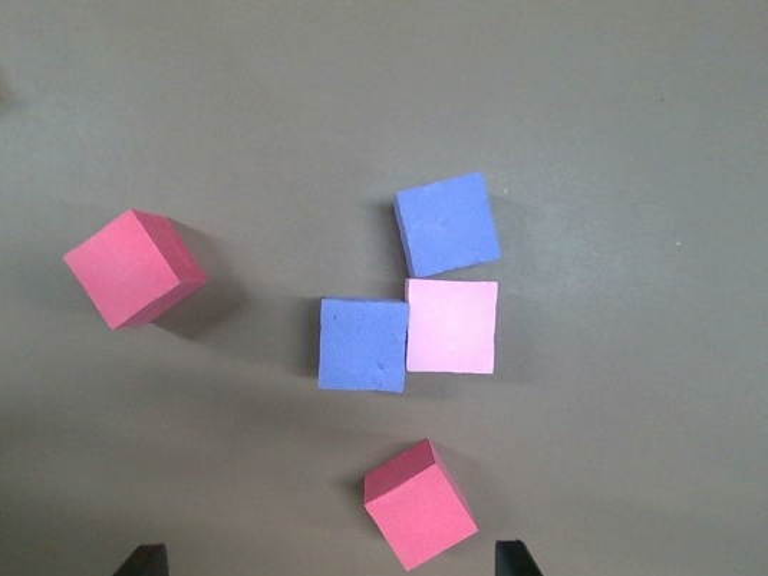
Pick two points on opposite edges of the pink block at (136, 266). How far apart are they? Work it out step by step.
Actual size ≈ 7.6 cm
Edges: (91, 298), (179, 238)
Apparent size = √((179 − 91)² + (298 − 238)²) = 107 px
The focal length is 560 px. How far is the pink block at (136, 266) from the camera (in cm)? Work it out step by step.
Depth = focal length × actual size ÷ apparent size = 560 × 7.6 ÷ 107 = 39.8 cm
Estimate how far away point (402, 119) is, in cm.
40.9
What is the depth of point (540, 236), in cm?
41.8
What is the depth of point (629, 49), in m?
0.40
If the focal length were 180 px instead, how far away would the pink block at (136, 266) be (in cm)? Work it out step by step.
Depth = focal length × actual size ÷ apparent size = 180 × 7.6 ÷ 107 = 12.8 cm
